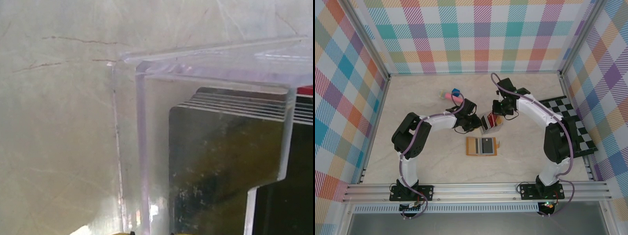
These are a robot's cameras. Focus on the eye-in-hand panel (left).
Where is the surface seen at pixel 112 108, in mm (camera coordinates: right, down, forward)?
(-13, -3, 93)

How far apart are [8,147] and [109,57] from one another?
37 mm

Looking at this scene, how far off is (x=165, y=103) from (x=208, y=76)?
0.019 meters

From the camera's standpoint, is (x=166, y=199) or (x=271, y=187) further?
(x=166, y=199)

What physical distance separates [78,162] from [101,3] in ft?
0.148

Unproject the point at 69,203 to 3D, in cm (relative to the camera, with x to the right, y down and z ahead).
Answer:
(-2.7, 2.6, 9.2)

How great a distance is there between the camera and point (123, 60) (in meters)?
0.091

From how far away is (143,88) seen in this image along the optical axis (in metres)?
0.097

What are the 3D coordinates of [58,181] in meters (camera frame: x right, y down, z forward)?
(-0.029, 0.019, 0.088)

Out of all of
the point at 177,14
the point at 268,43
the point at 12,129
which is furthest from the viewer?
the point at 268,43

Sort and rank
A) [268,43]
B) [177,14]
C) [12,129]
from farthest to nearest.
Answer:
1. [268,43]
2. [177,14]
3. [12,129]

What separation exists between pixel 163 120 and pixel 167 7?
0.035 m

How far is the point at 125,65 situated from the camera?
3.61 inches

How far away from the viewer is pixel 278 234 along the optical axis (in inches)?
3.45

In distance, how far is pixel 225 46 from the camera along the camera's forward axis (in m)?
0.113

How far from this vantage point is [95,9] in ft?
0.272

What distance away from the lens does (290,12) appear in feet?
0.425

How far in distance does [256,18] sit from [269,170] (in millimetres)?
62

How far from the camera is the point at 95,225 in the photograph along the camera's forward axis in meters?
0.099

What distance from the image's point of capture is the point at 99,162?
95 millimetres

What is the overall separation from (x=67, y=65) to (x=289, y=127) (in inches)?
2.41

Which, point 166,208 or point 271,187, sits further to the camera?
point 166,208

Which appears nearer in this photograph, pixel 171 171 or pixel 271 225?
pixel 271 225
